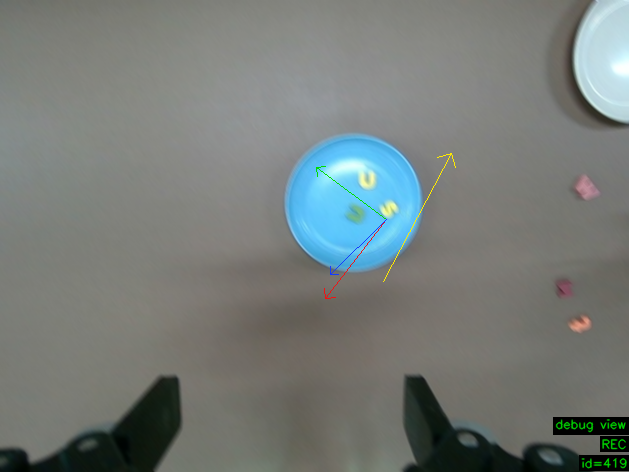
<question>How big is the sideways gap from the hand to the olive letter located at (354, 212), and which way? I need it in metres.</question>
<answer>0.065m to the right</answer>
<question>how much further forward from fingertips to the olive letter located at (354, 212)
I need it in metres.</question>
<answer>0.417m</answer>
